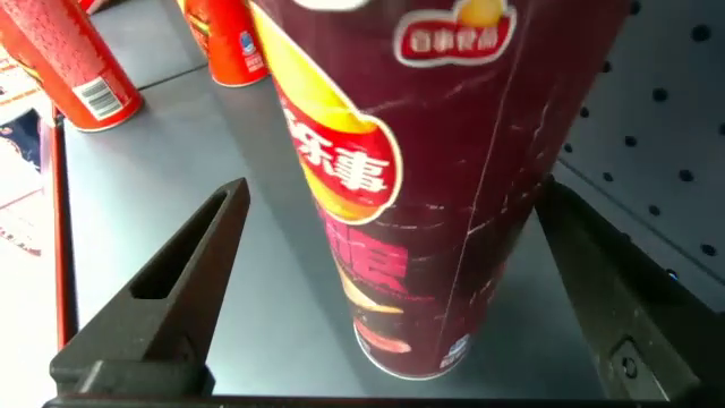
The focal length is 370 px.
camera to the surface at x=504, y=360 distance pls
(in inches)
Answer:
8
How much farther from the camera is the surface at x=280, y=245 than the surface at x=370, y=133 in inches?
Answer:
8
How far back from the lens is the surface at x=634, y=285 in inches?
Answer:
3
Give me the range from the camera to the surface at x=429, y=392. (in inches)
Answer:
8
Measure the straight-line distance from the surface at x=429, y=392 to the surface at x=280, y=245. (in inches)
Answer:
5
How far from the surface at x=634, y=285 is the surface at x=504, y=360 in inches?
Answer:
5
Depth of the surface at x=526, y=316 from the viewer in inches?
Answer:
8
